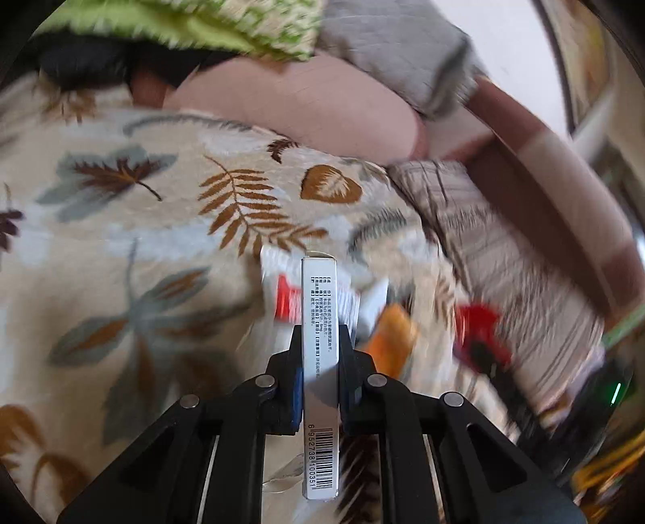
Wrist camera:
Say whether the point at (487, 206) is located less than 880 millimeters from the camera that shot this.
Yes
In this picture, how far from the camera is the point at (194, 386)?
Roughly 14.1 centimeters
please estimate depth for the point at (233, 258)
Roughly 21.9 centimeters
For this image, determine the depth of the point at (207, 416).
Roughly 6.3 centimeters
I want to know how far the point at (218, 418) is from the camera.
Roughly 6.4 centimeters
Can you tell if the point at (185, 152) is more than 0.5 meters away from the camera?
No
